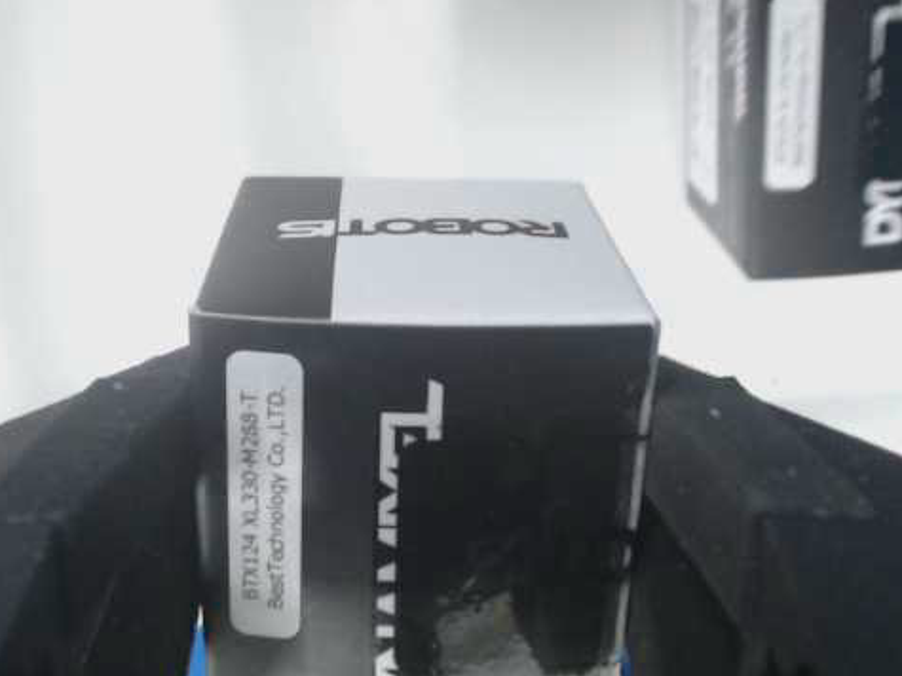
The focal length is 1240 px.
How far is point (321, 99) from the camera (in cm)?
26.8
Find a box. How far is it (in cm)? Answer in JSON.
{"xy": [424, 356], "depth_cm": 12.6}
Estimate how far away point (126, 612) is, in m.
0.11
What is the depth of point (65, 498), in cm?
9.9
